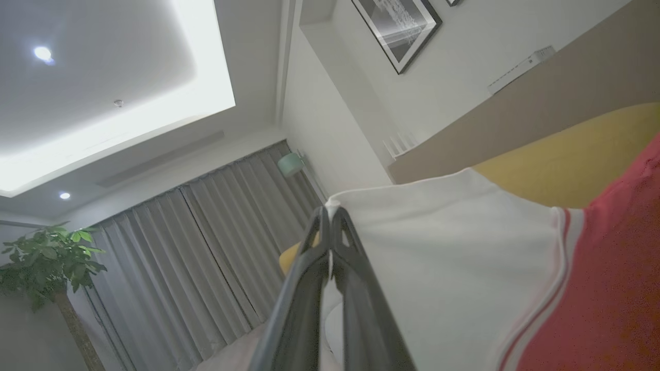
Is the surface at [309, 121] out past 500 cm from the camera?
nope
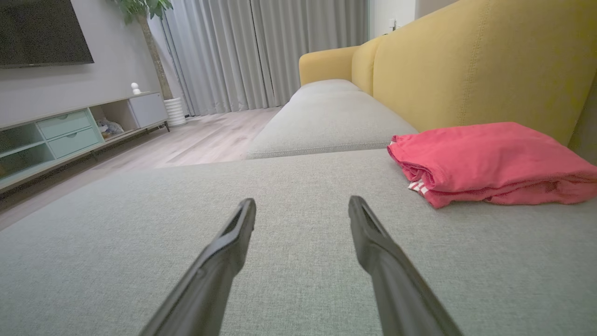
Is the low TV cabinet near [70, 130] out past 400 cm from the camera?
nope
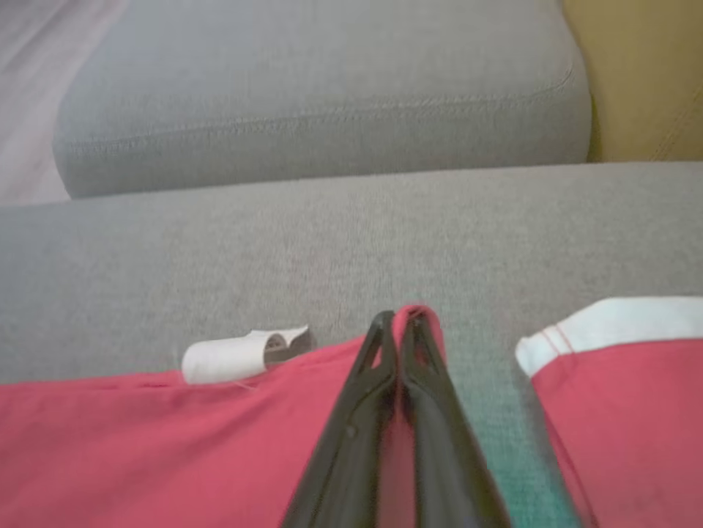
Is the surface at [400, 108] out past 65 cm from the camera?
nope
